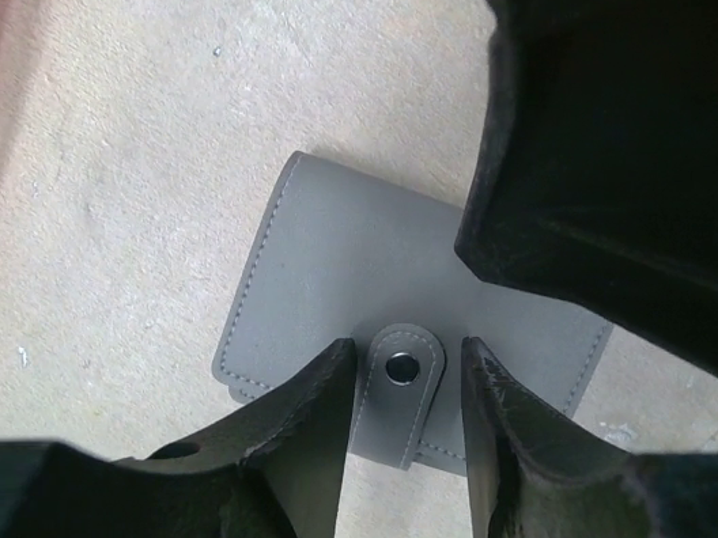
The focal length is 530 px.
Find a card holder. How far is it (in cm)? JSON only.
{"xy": [362, 271], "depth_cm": 15.0}
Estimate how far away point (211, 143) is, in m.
0.162
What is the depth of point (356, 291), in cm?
15.1
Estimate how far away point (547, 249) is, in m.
0.088
